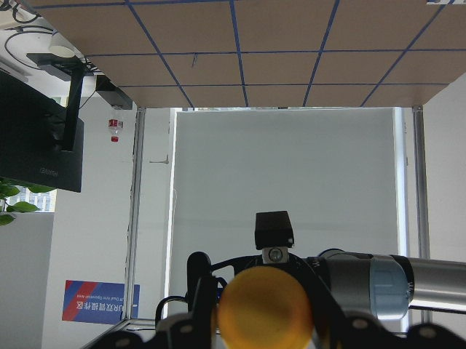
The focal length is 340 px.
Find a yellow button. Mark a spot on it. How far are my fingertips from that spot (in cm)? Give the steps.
Where the fingertips would meet: pixel (259, 296), depth ≈ 16.0 cm
Yellow button: pixel (264, 307), depth ≈ 14.5 cm
Ahead = object depth - fingertip depth = 14.5 - 16.0 = -1.5 cm
Right of the fingertips ≈ 0.1 cm
Down from the fingertips ≈ -0.1 cm
Distance = √(ahead² + right² + down²) = √((-1.5)² + 0.1² + (-0.1)²) = 1.5 cm
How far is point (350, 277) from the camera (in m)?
0.410
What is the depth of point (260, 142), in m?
2.545
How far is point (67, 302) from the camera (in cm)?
246.0
